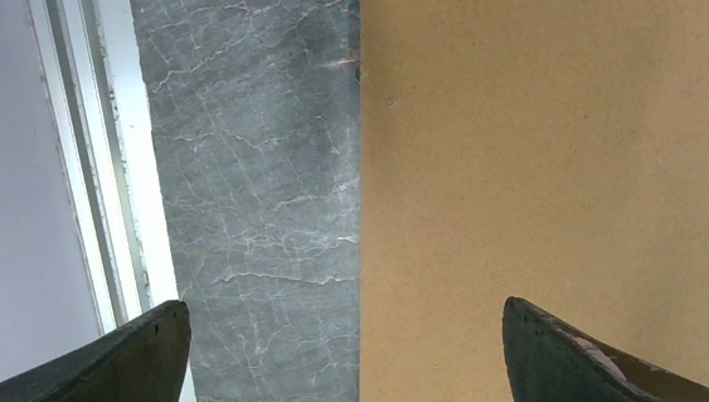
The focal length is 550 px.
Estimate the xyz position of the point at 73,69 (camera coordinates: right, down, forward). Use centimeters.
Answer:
(-15.1, -7.0, 29.6)

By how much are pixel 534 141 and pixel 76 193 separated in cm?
25.8

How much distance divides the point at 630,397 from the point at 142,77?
0.767ft

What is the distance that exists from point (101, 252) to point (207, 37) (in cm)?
16.4

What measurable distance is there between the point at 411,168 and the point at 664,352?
14.7 cm

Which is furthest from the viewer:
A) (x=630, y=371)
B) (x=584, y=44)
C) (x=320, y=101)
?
(x=320, y=101)

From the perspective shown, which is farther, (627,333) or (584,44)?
(627,333)

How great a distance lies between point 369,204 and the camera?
0.248m

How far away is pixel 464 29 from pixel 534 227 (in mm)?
89

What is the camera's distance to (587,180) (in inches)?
9.10

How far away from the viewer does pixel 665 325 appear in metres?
0.245

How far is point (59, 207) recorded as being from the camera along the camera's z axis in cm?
31.8

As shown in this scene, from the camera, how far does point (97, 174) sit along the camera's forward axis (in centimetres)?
31.2

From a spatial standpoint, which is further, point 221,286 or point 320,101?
point 221,286

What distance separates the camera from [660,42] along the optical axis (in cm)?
21.3

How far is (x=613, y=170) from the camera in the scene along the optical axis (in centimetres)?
22.9

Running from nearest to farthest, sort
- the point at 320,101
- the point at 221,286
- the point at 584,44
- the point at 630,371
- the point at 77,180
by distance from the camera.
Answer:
the point at 630,371 < the point at 584,44 < the point at 320,101 < the point at 221,286 < the point at 77,180

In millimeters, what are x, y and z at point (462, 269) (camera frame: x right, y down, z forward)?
(50, 32, 251)

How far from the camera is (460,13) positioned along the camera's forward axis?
21.9cm

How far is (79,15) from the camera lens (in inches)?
10.77

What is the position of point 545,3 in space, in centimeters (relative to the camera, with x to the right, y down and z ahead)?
(7.3, -7.5, 21.4)

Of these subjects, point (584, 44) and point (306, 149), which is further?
point (306, 149)

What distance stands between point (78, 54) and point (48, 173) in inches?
2.79
